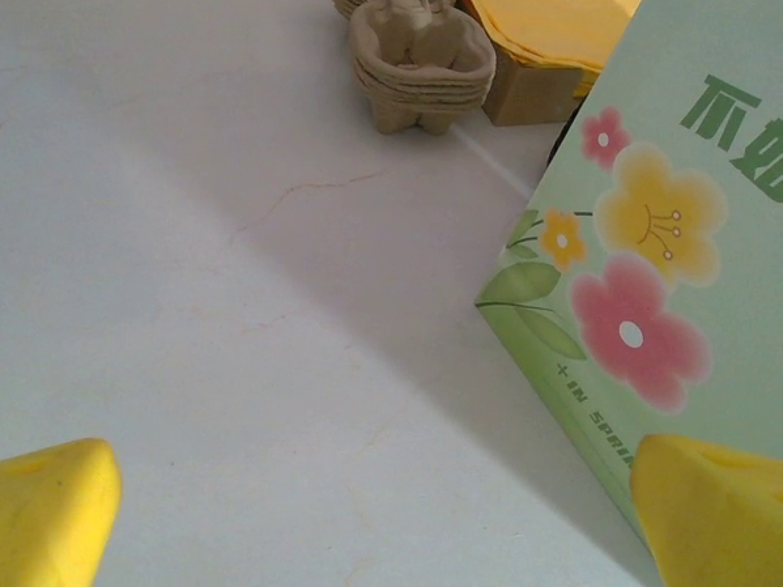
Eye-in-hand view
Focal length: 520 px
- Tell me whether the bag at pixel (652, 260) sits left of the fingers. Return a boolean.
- false
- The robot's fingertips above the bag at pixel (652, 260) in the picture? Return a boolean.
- false
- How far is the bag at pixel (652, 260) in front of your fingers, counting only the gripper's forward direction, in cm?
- ~11.1 cm
